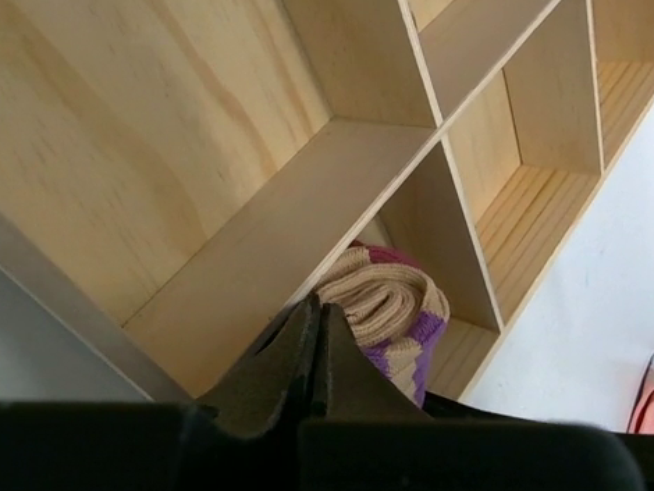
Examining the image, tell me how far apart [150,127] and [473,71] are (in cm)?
10.6

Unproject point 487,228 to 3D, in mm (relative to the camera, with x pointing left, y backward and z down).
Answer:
(-83, -277, -9)

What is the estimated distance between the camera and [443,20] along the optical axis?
0.713ft

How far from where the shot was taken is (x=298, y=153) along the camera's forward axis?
188mm

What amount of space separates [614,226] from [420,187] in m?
0.35

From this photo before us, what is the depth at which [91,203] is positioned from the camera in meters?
0.14

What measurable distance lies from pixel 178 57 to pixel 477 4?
5.00 inches

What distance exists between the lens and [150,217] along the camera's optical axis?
0.513 ft

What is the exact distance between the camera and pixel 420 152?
0.17 metres

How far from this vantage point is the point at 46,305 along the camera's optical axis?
10.3 centimetres

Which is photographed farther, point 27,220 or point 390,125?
point 390,125

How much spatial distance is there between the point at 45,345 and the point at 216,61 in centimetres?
9.4

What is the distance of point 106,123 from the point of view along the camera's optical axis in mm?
141

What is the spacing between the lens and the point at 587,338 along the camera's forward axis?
1.596 ft

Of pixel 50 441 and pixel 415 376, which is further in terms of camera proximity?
pixel 415 376

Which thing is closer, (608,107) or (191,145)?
(191,145)

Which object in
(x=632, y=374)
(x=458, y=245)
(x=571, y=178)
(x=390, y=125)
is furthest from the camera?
(x=632, y=374)

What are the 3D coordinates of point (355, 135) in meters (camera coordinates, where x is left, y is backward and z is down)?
(-0.010, -0.184, -0.037)

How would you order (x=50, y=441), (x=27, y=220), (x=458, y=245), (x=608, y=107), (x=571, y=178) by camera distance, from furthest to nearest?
(x=608, y=107) > (x=571, y=178) > (x=458, y=245) > (x=27, y=220) > (x=50, y=441)

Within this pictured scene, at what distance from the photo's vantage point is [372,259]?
18.1 centimetres

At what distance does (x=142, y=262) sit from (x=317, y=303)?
0.176ft

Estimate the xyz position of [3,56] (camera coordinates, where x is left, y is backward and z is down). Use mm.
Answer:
(72, -123, -42)
